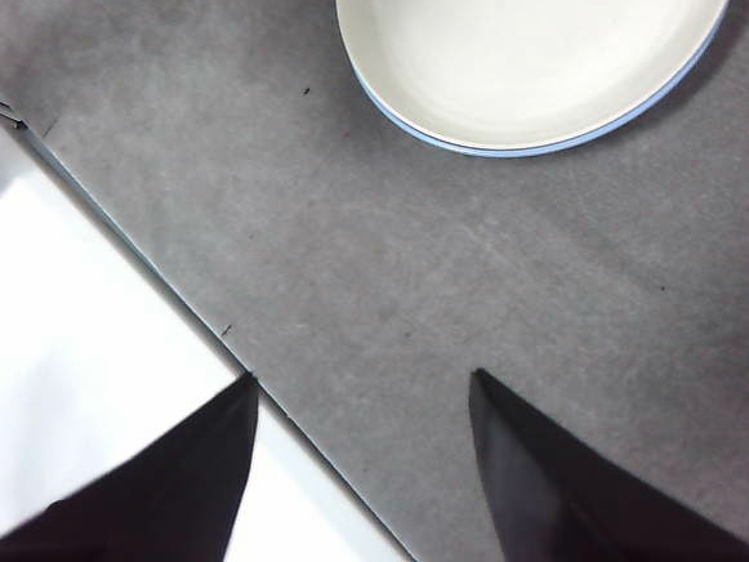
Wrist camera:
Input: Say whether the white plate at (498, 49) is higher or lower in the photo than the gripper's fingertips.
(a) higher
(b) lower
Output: (a) higher
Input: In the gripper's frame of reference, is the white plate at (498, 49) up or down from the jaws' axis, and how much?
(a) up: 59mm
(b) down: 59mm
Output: (a) up: 59mm
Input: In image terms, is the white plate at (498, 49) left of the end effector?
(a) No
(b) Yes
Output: (a) No
